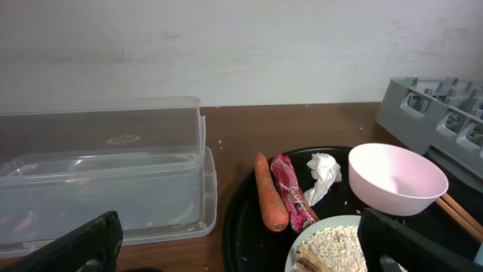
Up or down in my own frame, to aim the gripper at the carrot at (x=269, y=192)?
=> down
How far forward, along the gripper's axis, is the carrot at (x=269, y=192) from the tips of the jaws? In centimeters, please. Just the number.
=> 18.3
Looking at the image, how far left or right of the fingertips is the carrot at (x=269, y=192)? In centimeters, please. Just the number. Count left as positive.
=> -3.5
